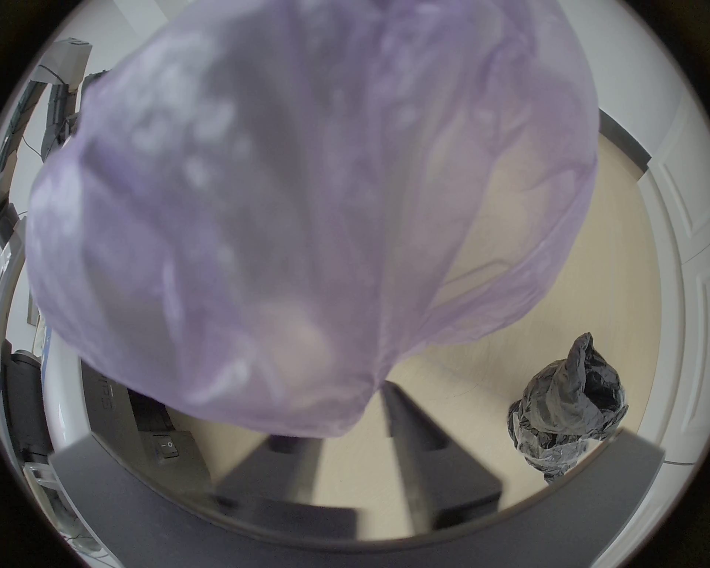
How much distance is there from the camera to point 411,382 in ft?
0.715

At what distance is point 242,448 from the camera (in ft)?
0.708

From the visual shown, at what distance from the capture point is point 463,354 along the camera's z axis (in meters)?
0.215

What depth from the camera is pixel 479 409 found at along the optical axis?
0.640ft

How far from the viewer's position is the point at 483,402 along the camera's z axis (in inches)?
7.75

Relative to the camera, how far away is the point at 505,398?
0.192m

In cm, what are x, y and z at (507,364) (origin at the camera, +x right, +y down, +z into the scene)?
(20.6, 10.6, 20.3)

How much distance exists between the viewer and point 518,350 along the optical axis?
7.92 inches

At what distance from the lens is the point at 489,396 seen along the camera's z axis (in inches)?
7.79

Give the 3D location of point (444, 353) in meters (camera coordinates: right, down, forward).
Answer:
(0.113, 0.086, 0.220)

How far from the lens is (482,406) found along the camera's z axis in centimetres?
19.5

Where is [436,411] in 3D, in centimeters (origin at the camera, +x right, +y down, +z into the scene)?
(10.4, 16.0, 20.4)
